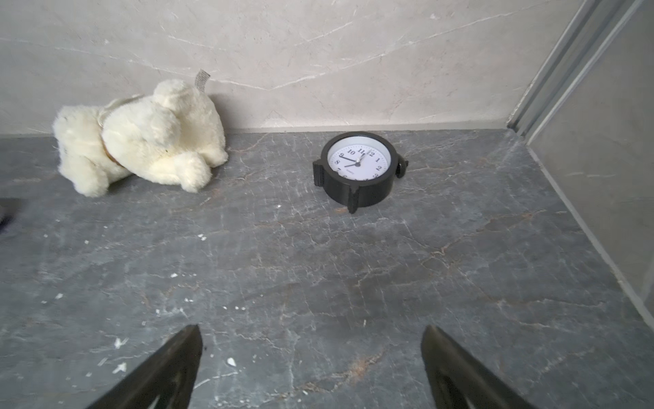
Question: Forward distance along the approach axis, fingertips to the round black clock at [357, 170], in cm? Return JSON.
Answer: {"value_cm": 22.1}

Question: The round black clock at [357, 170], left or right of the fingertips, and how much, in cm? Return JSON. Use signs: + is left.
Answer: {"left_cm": -5.3}

